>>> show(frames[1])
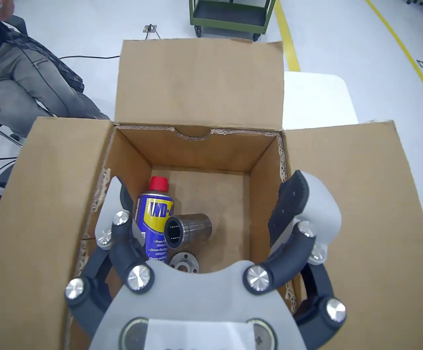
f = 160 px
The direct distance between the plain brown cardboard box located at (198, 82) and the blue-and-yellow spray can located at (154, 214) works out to 210 millimeters.
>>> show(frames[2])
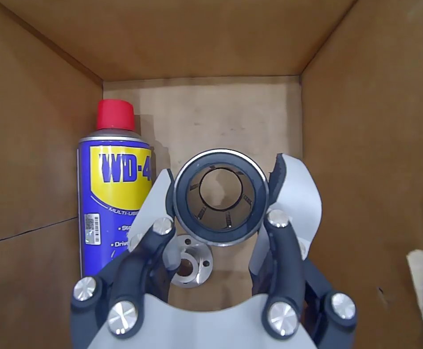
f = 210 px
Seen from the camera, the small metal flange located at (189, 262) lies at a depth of 213 millimeters.
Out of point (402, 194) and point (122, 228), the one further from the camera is point (122, 228).
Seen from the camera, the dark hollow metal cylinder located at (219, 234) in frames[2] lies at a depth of 107 millimeters.
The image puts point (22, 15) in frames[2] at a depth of 122 millimeters.
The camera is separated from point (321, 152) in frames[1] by 175 millimeters.
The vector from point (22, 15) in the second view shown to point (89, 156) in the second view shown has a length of 102 millimeters.
